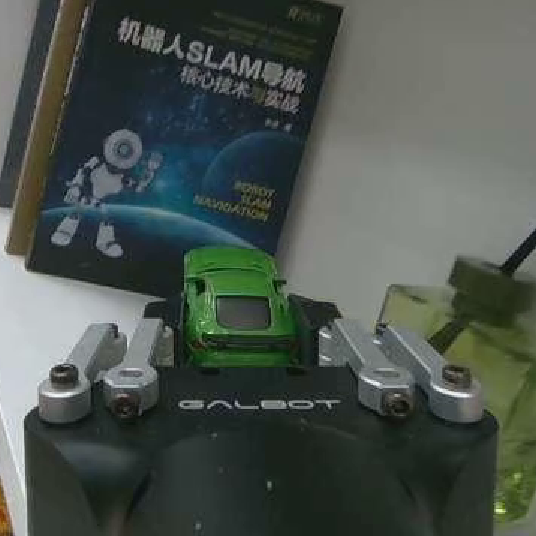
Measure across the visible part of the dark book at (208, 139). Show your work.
True span: about 17.2 cm
Endpoints: (66, 100), (298, 164)
Span in the image = sqrt((298 - 66)^2 + (164 - 100)^2) = 241 px
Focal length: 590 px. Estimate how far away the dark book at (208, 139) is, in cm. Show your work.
Depth = focal length * true span / span in the image = 590 * 17.2 / 241 = 42.1 cm
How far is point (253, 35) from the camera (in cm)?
40.7
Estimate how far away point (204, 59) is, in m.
0.41
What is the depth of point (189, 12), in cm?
40.7
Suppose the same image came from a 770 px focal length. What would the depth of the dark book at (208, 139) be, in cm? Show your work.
Depth = focal length * true span / span in the image = 770 * 17.2 / 241 = 55.0 cm
